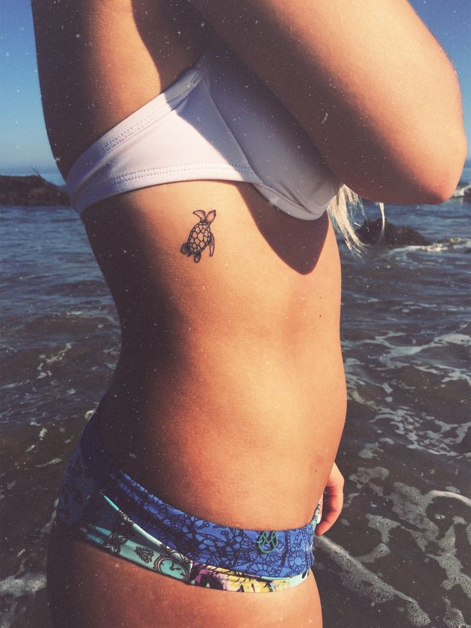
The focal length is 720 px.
range to the blue patterned bikini bottom (centimetres):
62.3
real distance the white bikini top at (210, 143) to the blue patterned bikini bottom at (175, 530) (centimetres):
33.3
the white bikini top camera depth (centimetres):
60.0
range to the point at (270, 308) (centimetres):
64.1
nearer to lens (the point at (394, 164) / the point at (305, 422)):
point at (394, 164)
d(the point at (305, 422), the point at (270, 308)) (centimetres):
12.2
spatial distance the point at (317, 30) to the point at (394, 164) (centimetres):
12.3
the point at (317, 30) depth from viewpoint (centimetres):
54.4
